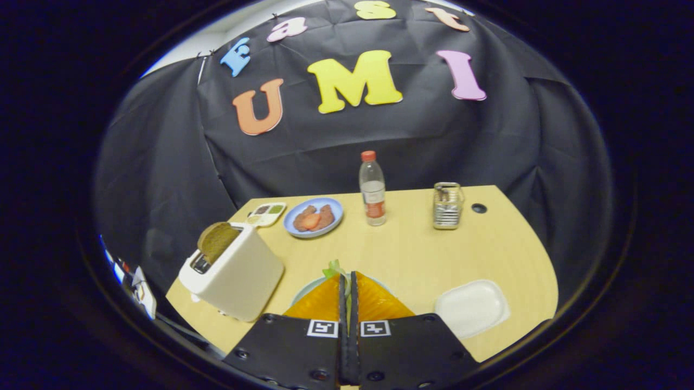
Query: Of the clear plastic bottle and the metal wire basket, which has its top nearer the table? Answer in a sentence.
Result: Of the clear plastic bottle and the metal wire basket, the metal wire basket is less tall.
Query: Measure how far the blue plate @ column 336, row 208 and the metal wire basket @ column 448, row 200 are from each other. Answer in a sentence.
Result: The actual distance between the blue plate @ column 336, row 208 and the metal wire basket @ column 448, row 200 is close to 36.1 cm.
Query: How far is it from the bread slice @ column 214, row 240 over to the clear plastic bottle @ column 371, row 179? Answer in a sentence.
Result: The segment joining the bread slice @ column 214, row 240 and the clear plastic bottle @ column 371, row 179 has a length of 39.8 cm.
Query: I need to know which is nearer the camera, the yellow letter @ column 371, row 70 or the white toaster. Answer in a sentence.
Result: Between the yellow letter @ column 371, row 70 and the white toaster, the one that comes first in depth is the white toaster.
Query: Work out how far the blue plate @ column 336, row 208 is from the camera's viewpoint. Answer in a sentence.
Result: Seen from the camera, the blue plate @ column 336, row 208 lies at a depth of 59.9 cm.
